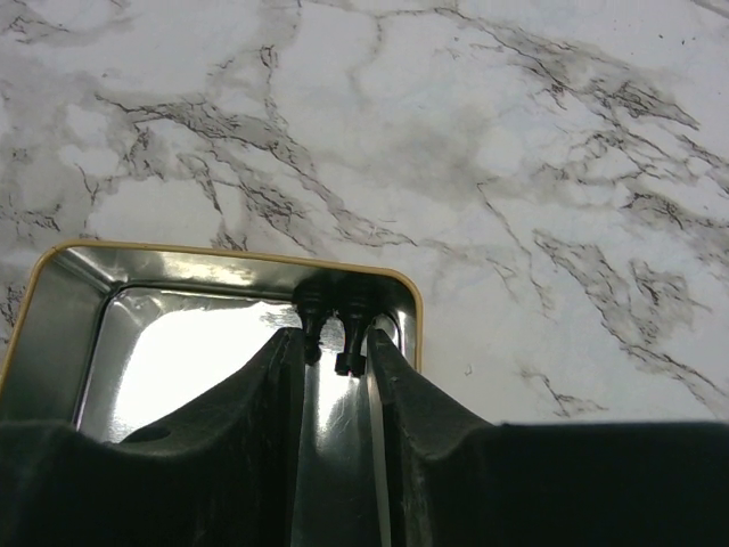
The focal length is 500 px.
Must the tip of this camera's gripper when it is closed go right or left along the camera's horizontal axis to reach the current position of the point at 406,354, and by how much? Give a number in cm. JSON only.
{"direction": "right", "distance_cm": 2.5}

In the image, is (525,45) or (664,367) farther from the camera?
(525,45)

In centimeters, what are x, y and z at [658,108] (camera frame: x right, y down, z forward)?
(13.9, -7.8, 23.6)

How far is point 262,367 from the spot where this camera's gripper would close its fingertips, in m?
0.04

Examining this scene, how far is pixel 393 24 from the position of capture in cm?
24.3

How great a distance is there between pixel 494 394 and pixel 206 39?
8.13 inches

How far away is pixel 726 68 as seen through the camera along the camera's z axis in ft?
0.81

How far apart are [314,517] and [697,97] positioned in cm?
25.4

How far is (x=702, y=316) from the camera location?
0.20 metres

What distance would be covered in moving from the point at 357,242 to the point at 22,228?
5.45 inches

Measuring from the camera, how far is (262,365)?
108mm

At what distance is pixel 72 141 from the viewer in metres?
0.21

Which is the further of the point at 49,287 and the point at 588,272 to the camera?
the point at 588,272

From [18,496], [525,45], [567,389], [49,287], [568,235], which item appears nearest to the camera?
[18,496]

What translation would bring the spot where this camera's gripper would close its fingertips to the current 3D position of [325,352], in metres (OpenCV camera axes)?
(-0.005, 0.010, 0.037)

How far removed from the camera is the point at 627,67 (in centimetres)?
24.2

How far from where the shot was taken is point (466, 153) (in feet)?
0.73

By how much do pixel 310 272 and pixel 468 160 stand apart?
97 mm

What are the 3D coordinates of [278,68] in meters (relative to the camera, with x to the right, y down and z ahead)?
(-0.040, -0.096, 0.231)

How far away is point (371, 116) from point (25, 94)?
15.8cm

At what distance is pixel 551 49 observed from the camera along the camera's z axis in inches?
9.59

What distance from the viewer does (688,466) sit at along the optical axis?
3.2cm

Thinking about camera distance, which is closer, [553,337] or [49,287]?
[49,287]

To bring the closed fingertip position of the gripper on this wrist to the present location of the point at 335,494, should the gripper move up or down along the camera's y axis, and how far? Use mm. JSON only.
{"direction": "down", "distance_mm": 57}

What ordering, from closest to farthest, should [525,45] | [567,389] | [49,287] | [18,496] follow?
[18,496]
[49,287]
[567,389]
[525,45]

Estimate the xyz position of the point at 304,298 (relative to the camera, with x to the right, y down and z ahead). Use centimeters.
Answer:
(-2.2, 0.9, 18.0)

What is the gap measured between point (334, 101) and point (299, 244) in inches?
2.82
